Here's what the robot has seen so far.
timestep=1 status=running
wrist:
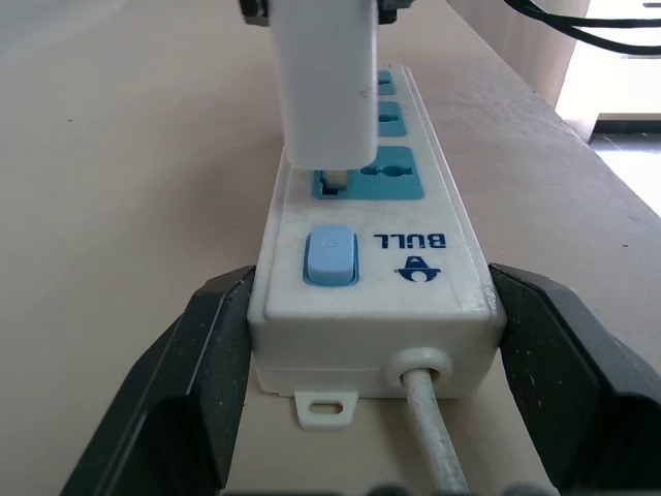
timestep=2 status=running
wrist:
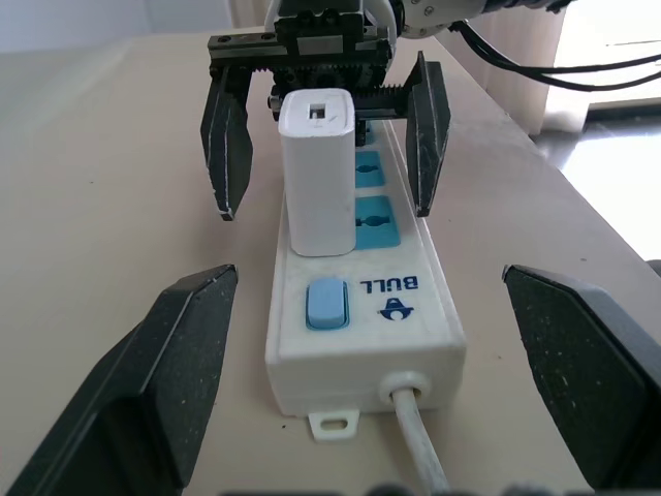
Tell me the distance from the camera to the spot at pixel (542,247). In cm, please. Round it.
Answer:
Approx. 18 centimeters.
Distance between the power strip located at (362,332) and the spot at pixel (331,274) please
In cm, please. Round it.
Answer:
Approx. 3 centimeters.
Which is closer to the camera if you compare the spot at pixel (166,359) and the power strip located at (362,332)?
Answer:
The spot at pixel (166,359).
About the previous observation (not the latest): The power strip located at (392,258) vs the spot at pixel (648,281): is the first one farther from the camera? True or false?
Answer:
False.
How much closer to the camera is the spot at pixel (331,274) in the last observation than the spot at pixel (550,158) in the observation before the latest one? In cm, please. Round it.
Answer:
6 centimeters.
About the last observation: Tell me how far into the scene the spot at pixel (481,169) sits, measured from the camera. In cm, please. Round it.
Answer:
Approx. 24 centimeters.
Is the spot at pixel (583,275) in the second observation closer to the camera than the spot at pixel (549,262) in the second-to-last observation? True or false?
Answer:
False.
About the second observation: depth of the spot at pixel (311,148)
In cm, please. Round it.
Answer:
Approx. 12 centimeters.
